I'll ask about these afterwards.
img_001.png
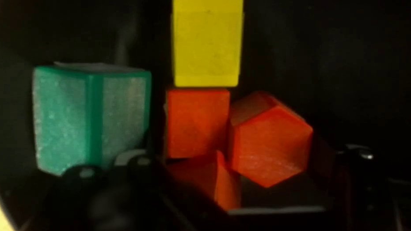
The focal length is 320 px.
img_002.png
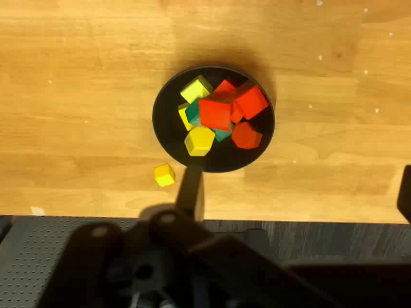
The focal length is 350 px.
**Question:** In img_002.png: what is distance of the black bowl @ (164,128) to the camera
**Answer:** approximately 52.5 cm

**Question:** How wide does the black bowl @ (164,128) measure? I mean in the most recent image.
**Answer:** approximately 17.6 cm

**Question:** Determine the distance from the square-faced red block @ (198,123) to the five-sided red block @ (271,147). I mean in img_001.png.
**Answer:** approximately 3.4 cm

